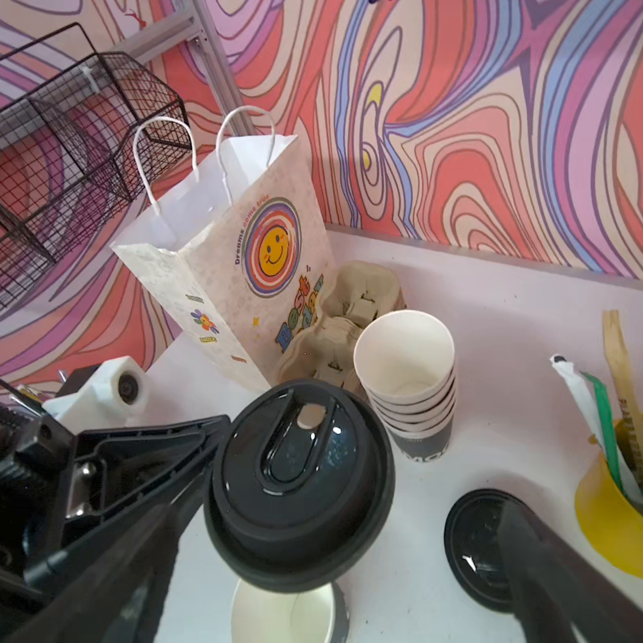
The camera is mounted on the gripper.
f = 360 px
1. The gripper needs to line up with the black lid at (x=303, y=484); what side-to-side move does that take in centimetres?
Left: 1.5cm.
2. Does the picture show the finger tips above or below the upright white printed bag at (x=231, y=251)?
Below.
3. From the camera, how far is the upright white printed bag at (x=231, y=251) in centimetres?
Approximately 38.8cm.
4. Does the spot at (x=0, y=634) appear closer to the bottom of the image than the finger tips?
Yes.
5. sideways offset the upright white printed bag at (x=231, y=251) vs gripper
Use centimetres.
Left: 11.8cm.
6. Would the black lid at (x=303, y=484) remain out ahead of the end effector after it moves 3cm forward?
Yes.
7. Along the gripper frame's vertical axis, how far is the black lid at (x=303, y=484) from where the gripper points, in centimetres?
Down: 3.7cm.
